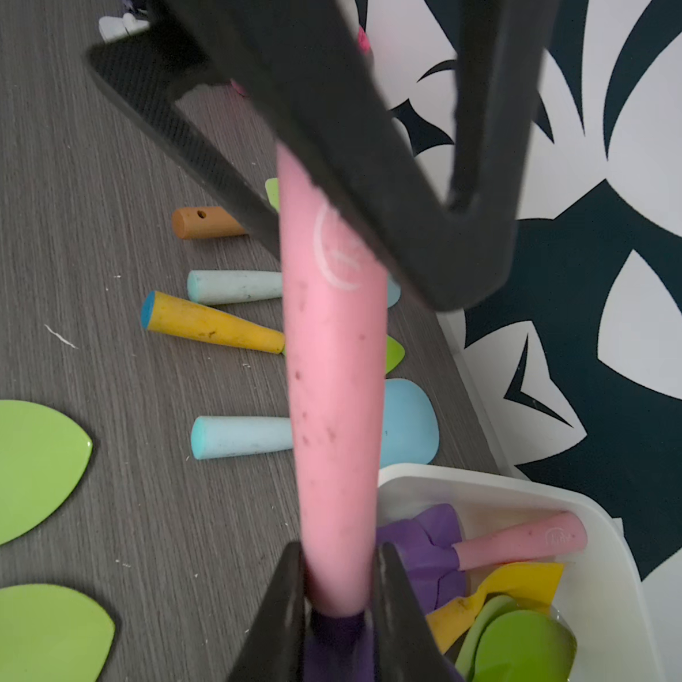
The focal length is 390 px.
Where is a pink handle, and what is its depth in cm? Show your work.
Location: (554, 536)
Endpoints: (458, 559), (584, 528)
Size in the image = √((584 - 458)² + (559 - 528)²) = 130 px
Actual size ≈ 9.9 cm
Distance = focal length · actual size / size in the image = 390 · 9.9 / 130 = 29.7 cm
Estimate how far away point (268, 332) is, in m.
0.298
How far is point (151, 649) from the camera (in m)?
0.215
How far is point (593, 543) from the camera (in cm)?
29.8
